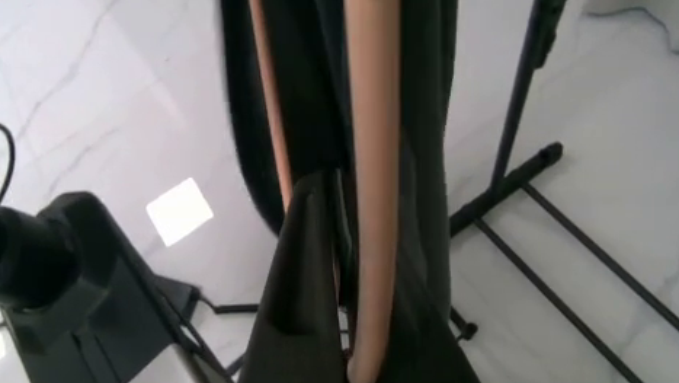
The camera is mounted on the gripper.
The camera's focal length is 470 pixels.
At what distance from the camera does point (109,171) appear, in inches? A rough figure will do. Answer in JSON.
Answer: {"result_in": 53}
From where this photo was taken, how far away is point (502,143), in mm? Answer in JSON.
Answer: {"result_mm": 937}
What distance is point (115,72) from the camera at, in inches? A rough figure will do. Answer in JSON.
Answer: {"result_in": 60}
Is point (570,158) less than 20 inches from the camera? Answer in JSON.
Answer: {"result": false}
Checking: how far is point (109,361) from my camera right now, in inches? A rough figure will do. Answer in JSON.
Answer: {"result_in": 16}
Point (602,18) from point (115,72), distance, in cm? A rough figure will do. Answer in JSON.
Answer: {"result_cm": 147}
